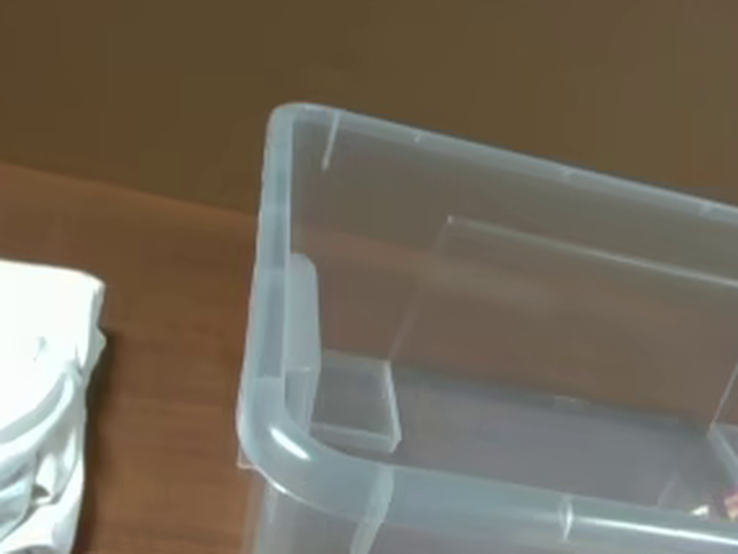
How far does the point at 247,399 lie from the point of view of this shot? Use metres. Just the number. 0.197
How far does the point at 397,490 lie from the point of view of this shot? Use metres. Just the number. 0.202
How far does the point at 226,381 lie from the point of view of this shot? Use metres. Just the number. 0.430
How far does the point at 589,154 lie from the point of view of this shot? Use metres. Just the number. 0.620
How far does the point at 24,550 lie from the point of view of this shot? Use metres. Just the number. 0.279
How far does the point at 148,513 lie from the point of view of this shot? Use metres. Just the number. 0.334
